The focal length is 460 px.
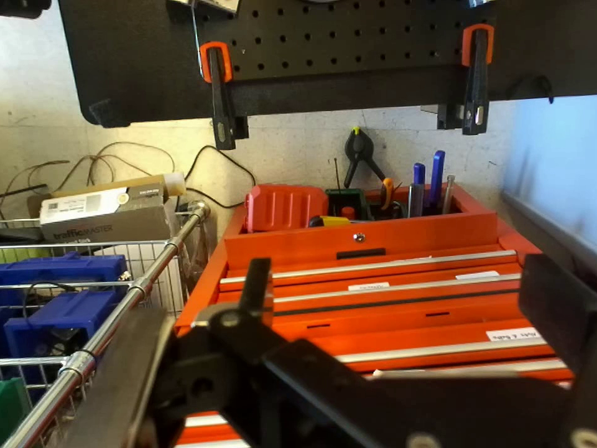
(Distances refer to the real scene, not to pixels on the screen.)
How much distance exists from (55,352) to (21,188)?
89.4 cm

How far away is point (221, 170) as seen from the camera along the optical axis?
54.81 inches

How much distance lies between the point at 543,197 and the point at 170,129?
105.6 centimetres

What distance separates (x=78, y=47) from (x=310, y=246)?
1.796 feet

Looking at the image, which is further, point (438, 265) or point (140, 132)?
point (140, 132)

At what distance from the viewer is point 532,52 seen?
20.47 inches

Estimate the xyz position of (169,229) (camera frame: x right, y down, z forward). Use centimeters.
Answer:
(-32.7, 1.5, 117.4)

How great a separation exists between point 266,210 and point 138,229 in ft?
1.082

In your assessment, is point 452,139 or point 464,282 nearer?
point 464,282

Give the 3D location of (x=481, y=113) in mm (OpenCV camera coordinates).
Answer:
(211, -128, 520)

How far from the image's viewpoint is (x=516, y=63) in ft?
1.719

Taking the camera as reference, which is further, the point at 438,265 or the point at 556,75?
the point at 438,265

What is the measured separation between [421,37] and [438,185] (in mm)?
784

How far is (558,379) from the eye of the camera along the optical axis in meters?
0.532

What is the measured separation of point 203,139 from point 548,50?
100.7 centimetres

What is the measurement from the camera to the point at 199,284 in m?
0.879

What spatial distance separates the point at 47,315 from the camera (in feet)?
2.418

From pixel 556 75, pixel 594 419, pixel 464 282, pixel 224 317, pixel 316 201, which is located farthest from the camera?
pixel 316 201

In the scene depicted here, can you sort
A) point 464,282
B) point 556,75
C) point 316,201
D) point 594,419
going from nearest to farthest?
point 594,419 < point 556,75 < point 464,282 < point 316,201

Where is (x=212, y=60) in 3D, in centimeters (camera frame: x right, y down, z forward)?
(-9.7, -18.4, 51.8)

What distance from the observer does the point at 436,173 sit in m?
1.237

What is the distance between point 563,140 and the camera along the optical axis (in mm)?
1107

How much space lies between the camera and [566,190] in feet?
3.573
